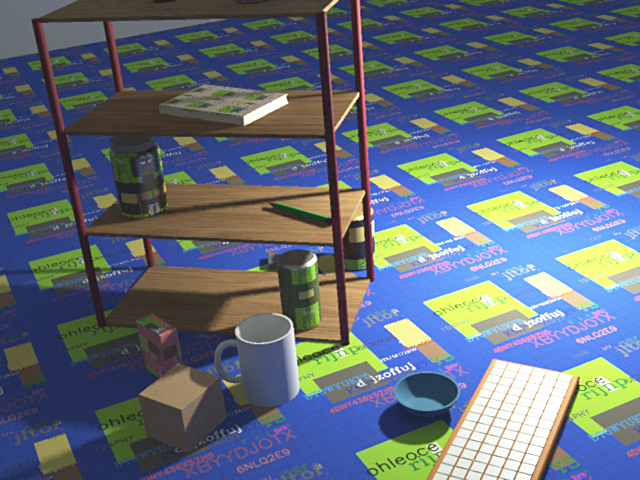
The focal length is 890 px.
Find the depth of the book at (223, 104). Use m. Format: JSON Answer: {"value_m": 1.41}
How far does the camera sit from the pen at (301, 212)? Use m. Format: JSON Answer: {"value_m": 1.46}
How far back from the lens is point (255, 73)? Use m. Format: JSON Answer: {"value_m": 2.94}
Point (514, 360) or point (359, 253), farther from camera? Format: JSON Answer: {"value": "point (359, 253)"}
Along the viewing direction, how far away is the mug at (264, 361)? Use m. Format: JSON Answer: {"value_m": 1.27}
Could you check if the box at (158, 345) is closer to the camera than 0.77 m? Format: JSON Answer: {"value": false}
I'd like the distance from the camera to point (471, 361). Use m. Format: JSON Answer: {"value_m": 1.37}
